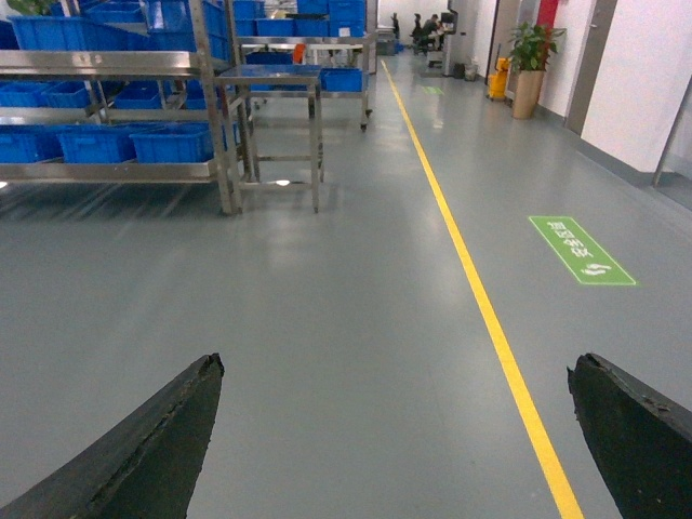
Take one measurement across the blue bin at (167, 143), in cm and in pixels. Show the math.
Physical size ≈ 39.5 cm
Opposite edges: (135, 146), (211, 141)
Apparent size = √((211 − 135)² + (146 − 141)²) = 76 px
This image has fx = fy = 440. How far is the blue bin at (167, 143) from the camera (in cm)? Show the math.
Distance from the camera = focal length × physical size / apparent size = 440 × 39.5 / 76 = 228.7 cm
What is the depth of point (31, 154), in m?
2.351
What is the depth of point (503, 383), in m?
1.457
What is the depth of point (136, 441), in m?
0.071
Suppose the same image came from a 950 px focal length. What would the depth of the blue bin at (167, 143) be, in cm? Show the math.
Distance from the camera = focal length × physical size / apparent size = 950 × 39.5 / 76 = 493.8 cm
